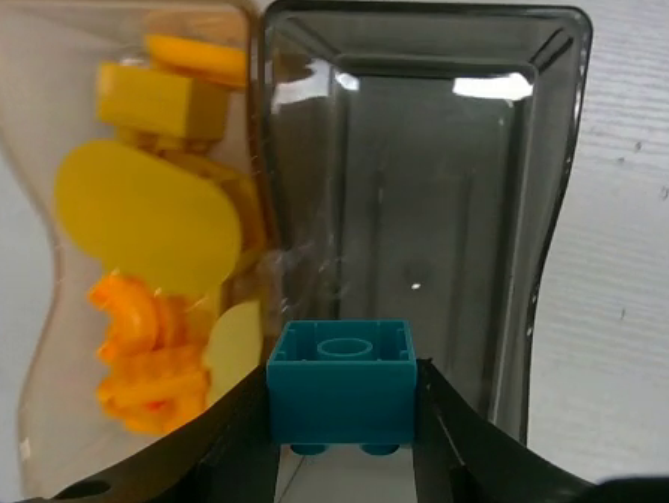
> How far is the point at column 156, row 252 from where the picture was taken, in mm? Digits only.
189
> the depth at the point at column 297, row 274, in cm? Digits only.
19.2
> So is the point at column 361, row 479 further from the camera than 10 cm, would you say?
Yes.
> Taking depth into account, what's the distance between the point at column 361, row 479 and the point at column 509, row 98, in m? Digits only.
0.161
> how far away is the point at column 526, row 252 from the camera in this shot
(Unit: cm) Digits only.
20.8
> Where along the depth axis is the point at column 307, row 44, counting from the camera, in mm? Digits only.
176
